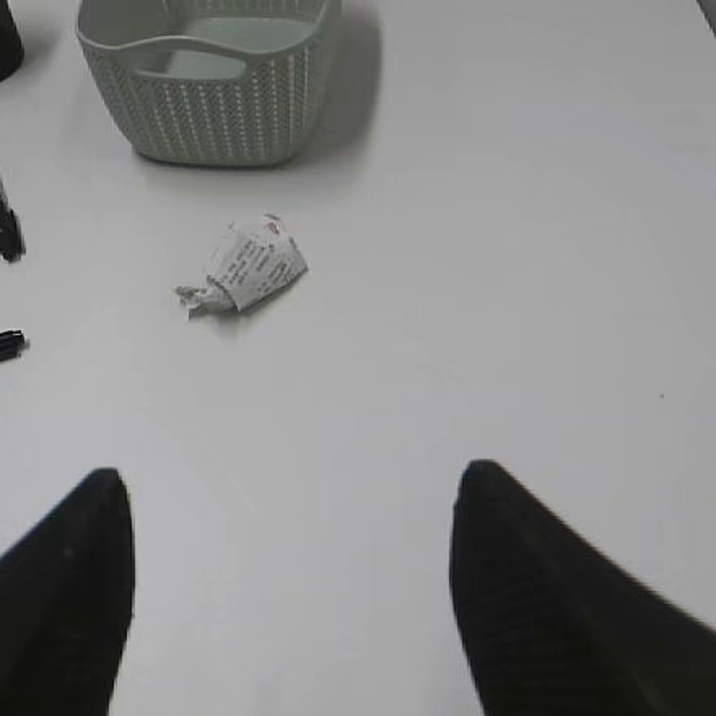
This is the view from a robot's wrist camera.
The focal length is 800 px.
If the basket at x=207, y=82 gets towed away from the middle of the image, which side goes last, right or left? right
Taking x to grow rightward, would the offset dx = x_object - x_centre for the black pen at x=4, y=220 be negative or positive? negative
